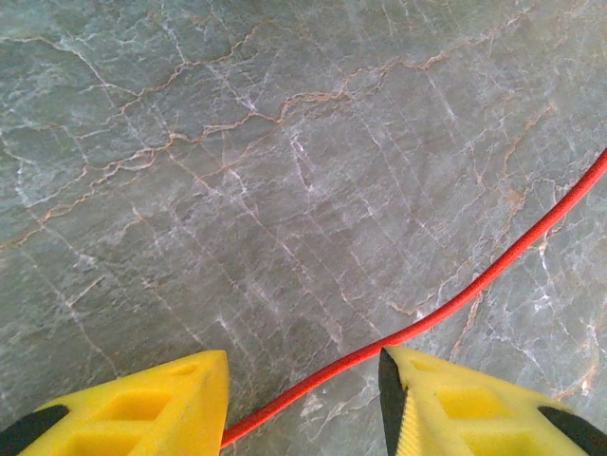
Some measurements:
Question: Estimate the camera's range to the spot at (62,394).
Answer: 81 mm

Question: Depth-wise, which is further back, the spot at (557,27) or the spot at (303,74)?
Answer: The spot at (557,27)

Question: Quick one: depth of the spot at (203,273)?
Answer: 99 mm

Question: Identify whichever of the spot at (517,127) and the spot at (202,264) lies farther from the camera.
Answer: The spot at (517,127)

